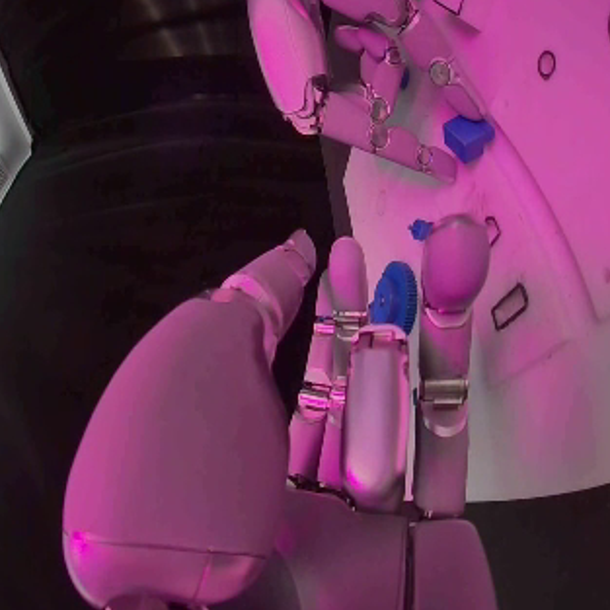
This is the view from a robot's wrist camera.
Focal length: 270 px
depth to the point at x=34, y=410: 400 millimetres
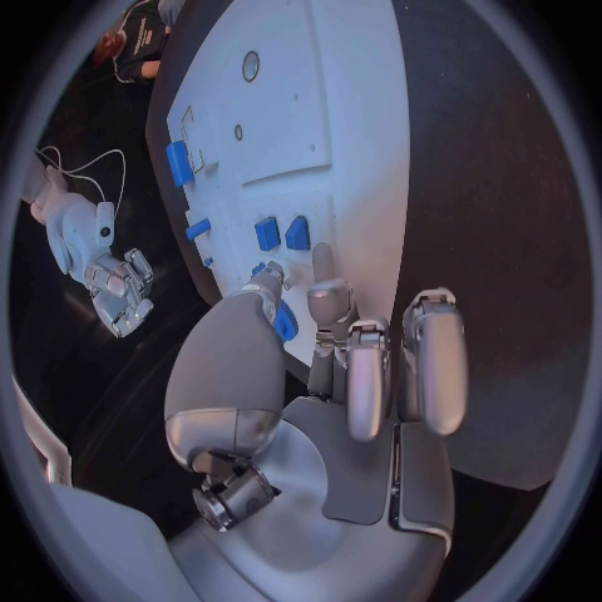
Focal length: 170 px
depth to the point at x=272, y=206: 143 millimetres
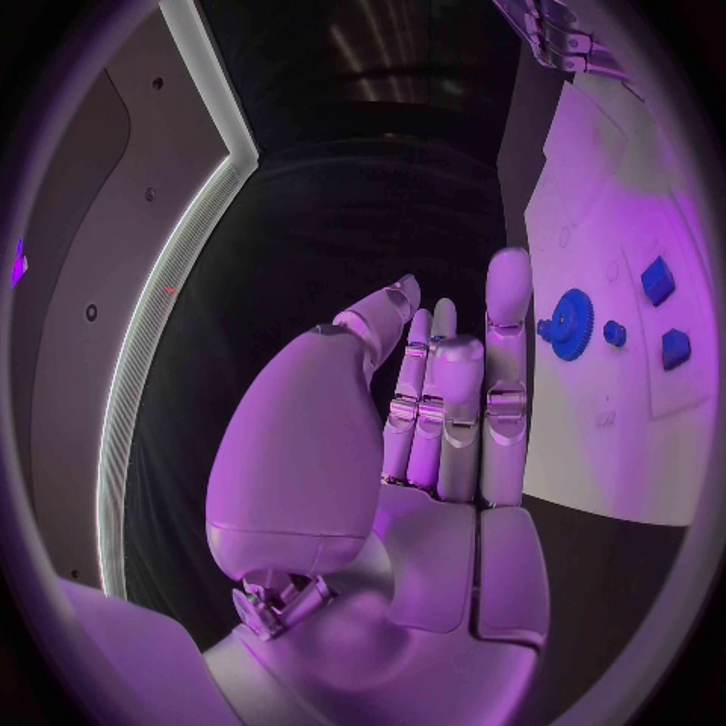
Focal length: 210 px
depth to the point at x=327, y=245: 671 millimetres
